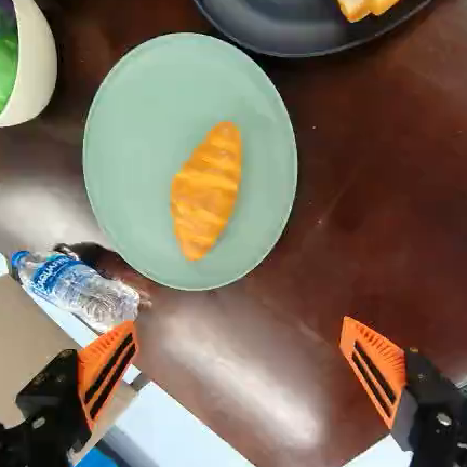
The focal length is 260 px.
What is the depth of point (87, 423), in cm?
12.0
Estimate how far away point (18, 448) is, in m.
0.100
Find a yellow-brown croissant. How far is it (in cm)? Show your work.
Location: (205, 190)
Edges: (187, 258), (219, 122)
Span in pixels = sqrt((219 - 187)^2 + (258 - 122)^2) = 140 px
Actual span ≈ 13.8 cm
Distance from the camera = focal length * actual span / span in pixels = 260 * 13.8 / 140 = 25.6 cm
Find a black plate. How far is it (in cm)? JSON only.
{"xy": [282, 30], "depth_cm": 22.0}
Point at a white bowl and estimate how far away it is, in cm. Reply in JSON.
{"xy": [41, 63], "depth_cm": 27.1}
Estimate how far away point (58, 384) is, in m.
0.115
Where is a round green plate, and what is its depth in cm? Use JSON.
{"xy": [127, 156], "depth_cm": 30.1}
